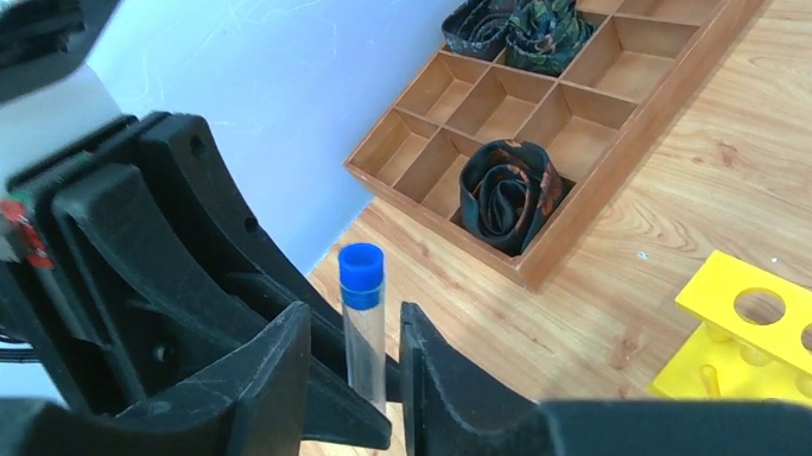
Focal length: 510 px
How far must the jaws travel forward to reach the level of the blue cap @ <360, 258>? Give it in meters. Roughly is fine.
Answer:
About 0.01 meters.
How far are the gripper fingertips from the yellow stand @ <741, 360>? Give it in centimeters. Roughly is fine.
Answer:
About 30 centimeters.
